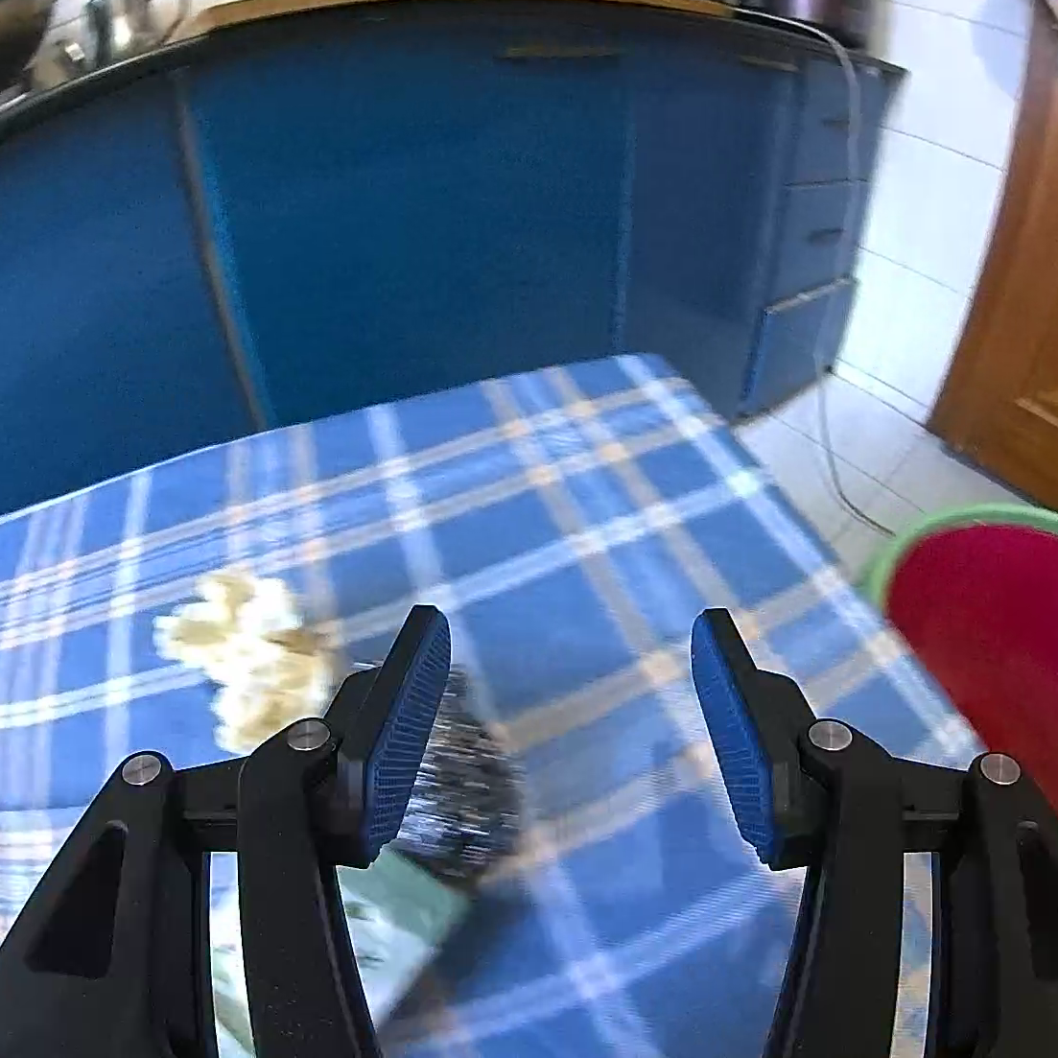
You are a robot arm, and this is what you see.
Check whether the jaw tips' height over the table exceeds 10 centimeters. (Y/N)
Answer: N
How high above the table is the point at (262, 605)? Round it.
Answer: Its height is 4 centimeters.
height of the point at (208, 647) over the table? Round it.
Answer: Its height is 3 centimeters.
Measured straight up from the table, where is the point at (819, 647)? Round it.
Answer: It's 0 centimeters up.
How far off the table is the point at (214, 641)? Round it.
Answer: It's 3 centimeters up.
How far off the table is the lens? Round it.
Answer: It's 19 centimeters up.
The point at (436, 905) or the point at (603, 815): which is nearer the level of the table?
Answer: The point at (603, 815) is lower.
